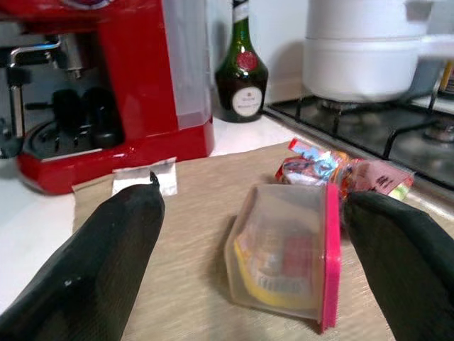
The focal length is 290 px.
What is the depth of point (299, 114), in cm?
52.5
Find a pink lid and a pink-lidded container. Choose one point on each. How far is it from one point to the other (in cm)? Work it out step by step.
Pink lid: pixel (331, 209), depth ≈ 18.9 cm
Pink-lidded container: pixel (282, 249), depth ≈ 18.0 cm
Gap in the image plane ≈ 4.2 cm
Depth gap = 18.9 - 18.0 = 0.9 cm
Straight-line distance = √(gap in the image plane² + depth gap²) = √(4.2² + 0.9²) = 4.3 cm
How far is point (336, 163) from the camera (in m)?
0.279
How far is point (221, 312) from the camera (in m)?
0.189
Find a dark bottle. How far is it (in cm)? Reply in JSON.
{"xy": [242, 74], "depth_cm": 49.7}
